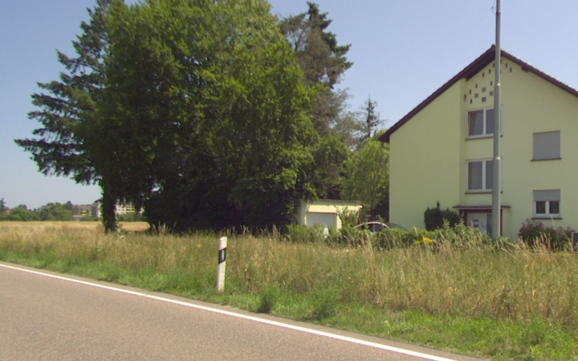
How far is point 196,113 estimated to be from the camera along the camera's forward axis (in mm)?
32580

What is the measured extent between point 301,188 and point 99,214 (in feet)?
87.6

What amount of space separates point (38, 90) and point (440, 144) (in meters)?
35.4

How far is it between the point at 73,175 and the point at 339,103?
2241 centimetres

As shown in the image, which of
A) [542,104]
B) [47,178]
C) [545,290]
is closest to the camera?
[545,290]

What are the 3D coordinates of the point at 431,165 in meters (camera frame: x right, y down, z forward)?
(7.67, -0.82, 27.53)

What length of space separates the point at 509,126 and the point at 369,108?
167 feet

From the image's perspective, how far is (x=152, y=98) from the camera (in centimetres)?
3397

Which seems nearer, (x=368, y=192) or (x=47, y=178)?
(x=368, y=192)

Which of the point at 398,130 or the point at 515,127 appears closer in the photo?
the point at 515,127

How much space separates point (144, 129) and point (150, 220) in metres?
10.5

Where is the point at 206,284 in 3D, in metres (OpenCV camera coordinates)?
(-1.60, 2.02, 10.74)

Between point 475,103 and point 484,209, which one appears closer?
point 484,209

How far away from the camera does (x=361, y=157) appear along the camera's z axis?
122 ft

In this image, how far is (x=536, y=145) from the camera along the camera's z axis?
78.7 feet

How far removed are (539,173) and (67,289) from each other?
20.6 m

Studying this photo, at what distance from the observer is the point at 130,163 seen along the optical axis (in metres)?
32.2

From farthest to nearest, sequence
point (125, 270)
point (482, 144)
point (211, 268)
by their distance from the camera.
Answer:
point (482, 144)
point (125, 270)
point (211, 268)

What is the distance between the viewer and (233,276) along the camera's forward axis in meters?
11.3

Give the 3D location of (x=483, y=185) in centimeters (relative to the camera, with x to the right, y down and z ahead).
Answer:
(997, 22, 2593)

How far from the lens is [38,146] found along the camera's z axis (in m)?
47.9

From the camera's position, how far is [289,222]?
3041cm

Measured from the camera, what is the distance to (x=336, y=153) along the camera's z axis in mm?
30012
